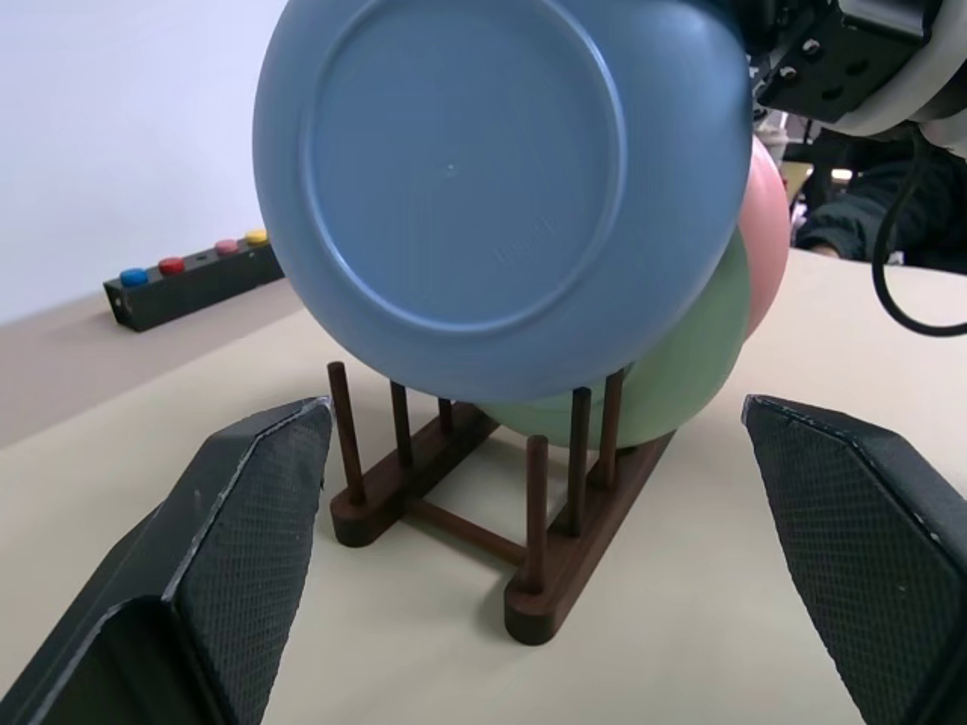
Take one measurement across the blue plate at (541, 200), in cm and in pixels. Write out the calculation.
Actual size ≈ 17.7 cm
Edges: (260, 200), (741, 200)
Apparent size = 741 - 260 = 481 px
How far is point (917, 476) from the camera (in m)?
0.07
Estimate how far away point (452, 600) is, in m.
0.26
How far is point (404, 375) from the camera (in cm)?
24.1
